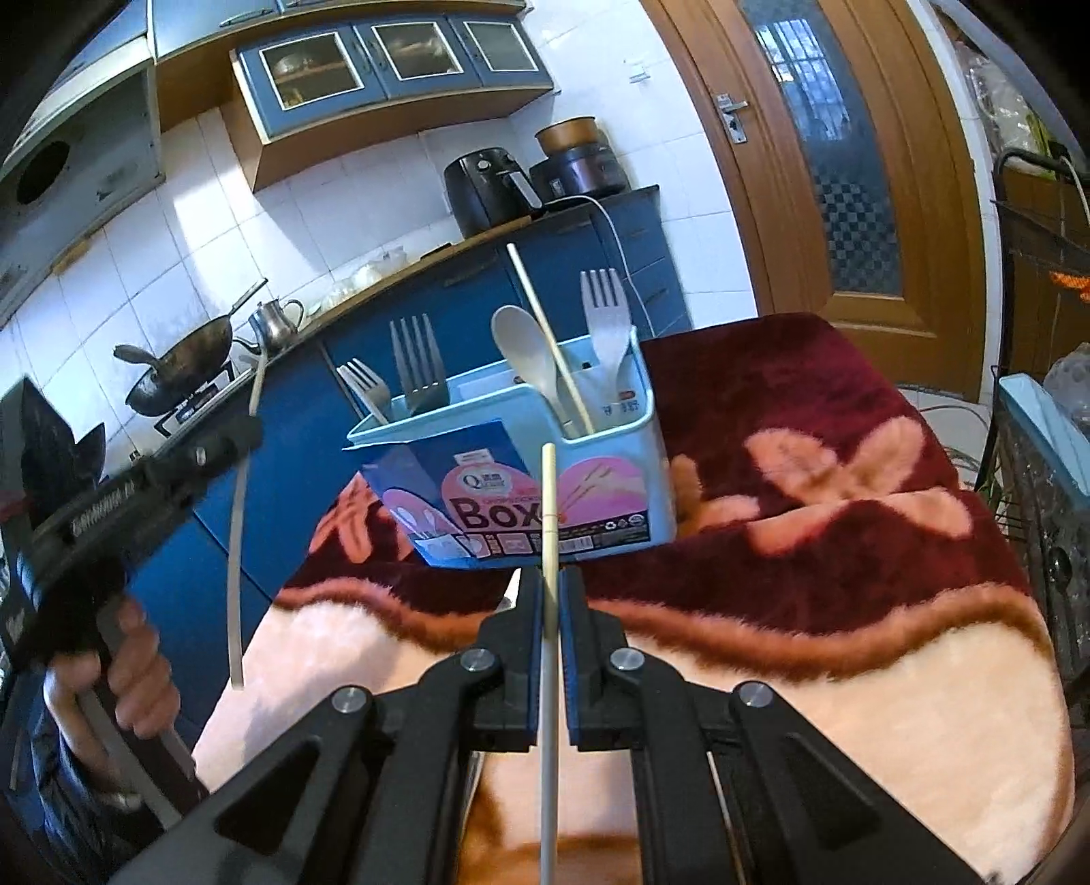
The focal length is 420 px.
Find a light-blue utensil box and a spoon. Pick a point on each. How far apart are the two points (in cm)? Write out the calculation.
Light-blue utensil box: pixel (460, 483), depth ≈ 22.4 cm
Spoon: pixel (516, 333), depth ≈ 24.1 cm
Offset across the image ≈ 9.4 cm
Depth offset = 24.1 - 22.4 = 1.7 cm
Total distance = √(offset across the image² + depth offset²) = √(9.4² + 1.7²) = 9.6 cm
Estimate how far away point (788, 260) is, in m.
1.083
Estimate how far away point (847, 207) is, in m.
0.821
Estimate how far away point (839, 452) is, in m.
0.232
